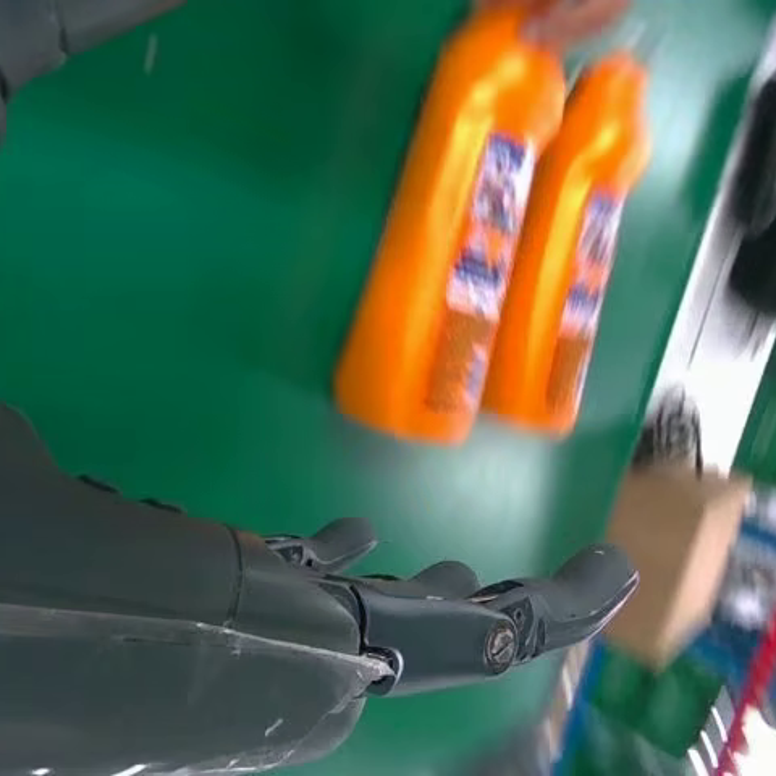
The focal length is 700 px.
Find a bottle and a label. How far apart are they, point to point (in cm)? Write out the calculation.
Bottle: at (414, 362), depth ≈ 40.3 cm
Label: at (476, 290), depth ≈ 40.5 cm
Difference across the image ≈ 5.5 cm
Depth difference = 40.5 - 40.3 = 0.2 cm
Straight-line distance = sqrt(difference across the image^2 + depth difference^2) = sqrt(5.5^2 + 0.2^2) = 5.5 cm
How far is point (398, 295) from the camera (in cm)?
40.1
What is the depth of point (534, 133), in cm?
40.4
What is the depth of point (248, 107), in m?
0.334
